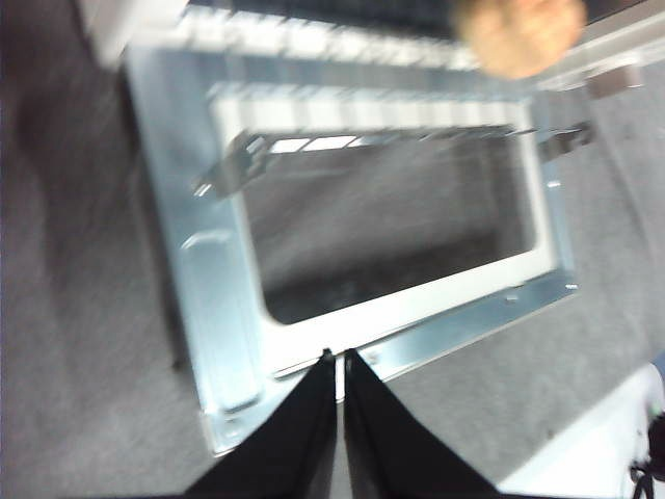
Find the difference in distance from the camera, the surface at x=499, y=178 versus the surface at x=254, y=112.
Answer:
About 17.3cm
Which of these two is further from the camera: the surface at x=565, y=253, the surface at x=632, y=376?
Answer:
The surface at x=632, y=376
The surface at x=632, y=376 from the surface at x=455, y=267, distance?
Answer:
About 29.7cm
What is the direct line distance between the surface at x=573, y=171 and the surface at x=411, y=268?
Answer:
About 24.1cm
